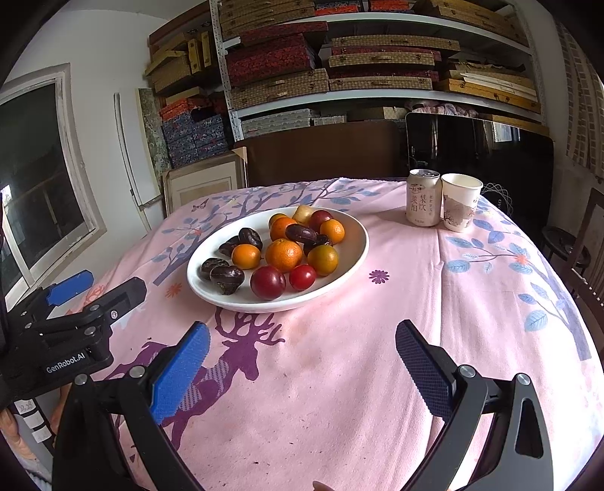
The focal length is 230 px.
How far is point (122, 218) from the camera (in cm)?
109.3
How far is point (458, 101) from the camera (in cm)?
79.0
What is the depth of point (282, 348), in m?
0.21
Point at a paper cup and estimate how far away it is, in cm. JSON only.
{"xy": [459, 201], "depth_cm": 29.1}
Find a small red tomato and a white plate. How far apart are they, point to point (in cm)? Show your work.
Small red tomato: at (302, 277), depth ~ 25.7 cm
White plate: at (355, 242), depth ~ 31.2 cm
Offset in the image plane ~ 8.3 cm
Depth offset = 31.2 - 25.7 = 5.5 cm
Distance = sqrt(offset in the image plane**2 + depth offset**2) = sqrt(8.3**2 + 5.5**2) = 10.0 cm
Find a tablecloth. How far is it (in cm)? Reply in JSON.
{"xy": [378, 378], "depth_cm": 17.0}
